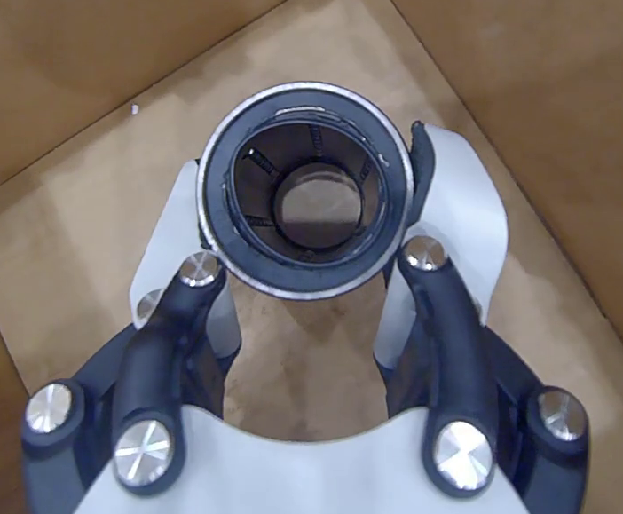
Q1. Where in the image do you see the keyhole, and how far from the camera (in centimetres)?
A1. I can't spot any keyhole.

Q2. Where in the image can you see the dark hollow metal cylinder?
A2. <239, 252>

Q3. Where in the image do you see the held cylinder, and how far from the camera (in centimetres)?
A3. <304, 128>, 10.0 cm

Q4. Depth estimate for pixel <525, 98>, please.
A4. 11.1 cm.

